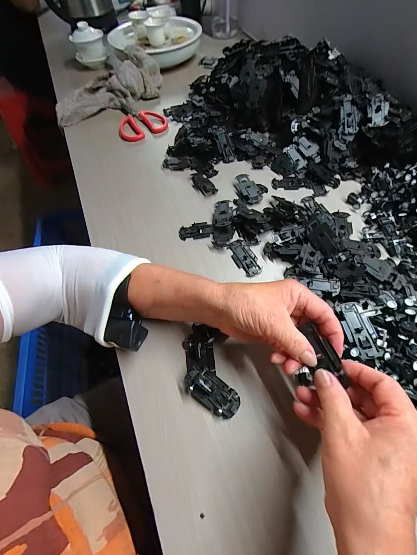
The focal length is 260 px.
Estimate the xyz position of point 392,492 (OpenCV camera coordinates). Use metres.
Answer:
(0.109, 0.127, 0.151)

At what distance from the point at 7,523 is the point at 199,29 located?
97.9cm

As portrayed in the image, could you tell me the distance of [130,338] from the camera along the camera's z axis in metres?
0.28

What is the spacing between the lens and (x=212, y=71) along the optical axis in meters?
0.54

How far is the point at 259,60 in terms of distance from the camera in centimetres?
46.9

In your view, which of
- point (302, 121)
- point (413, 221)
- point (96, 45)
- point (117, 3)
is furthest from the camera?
point (117, 3)

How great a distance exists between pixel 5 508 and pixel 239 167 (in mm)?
511

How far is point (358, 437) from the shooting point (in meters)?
0.18

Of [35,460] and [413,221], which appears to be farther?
[413,221]

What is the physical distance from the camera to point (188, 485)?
9.72 inches

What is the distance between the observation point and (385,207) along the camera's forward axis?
1.282 ft

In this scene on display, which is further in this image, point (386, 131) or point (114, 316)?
point (386, 131)

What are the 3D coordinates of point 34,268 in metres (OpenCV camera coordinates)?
(-0.188, -0.010, 0.277)

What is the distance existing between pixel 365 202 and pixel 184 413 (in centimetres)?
41.2

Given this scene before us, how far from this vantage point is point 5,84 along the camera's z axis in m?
1.14

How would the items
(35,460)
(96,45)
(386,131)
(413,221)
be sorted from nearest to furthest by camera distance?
1. (35,460)
2. (413,221)
3. (386,131)
4. (96,45)

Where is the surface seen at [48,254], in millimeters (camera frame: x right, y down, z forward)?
(-188, -27, 302)

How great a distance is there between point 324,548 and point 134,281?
0.29 m

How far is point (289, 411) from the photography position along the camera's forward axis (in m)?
0.28

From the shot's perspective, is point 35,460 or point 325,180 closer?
point 35,460

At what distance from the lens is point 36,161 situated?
1358 mm

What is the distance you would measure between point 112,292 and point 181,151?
342 mm

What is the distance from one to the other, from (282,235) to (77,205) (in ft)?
4.74
